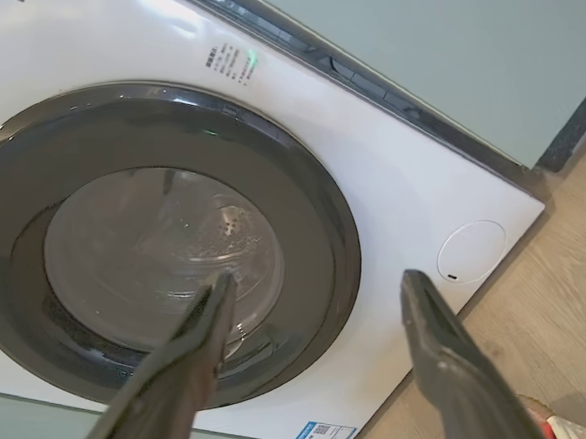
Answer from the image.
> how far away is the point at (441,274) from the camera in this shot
~618 mm
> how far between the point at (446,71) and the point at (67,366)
~636 mm
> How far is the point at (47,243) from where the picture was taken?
~517 mm
